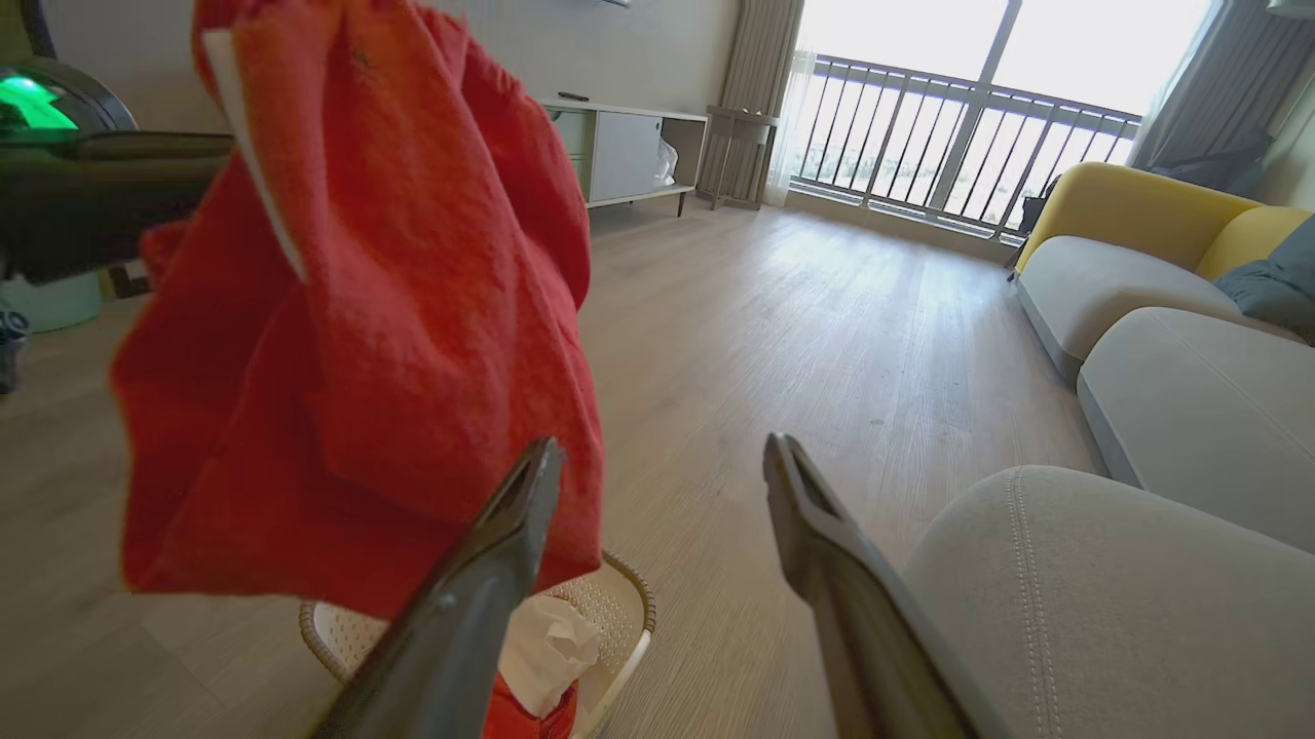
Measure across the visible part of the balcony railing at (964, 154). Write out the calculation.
True size ≈ 80.9 cm
Edge pixels: (951, 224), (978, 83)
Size in pixels = √((978 − 951)² + (224 − 83)²) = 144 px
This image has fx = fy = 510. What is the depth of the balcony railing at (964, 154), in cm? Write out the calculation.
Depth = focal length × true size / size in pixels = 510 × 80.9 / 144 = 286.5 cm
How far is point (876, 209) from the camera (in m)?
3.21
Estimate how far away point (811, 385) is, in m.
1.27
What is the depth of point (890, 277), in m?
2.26
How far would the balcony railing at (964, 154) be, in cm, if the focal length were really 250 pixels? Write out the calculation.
Depth = focal length × true size / size in pixels = 250 × 80.9 / 144 = 140.5 cm
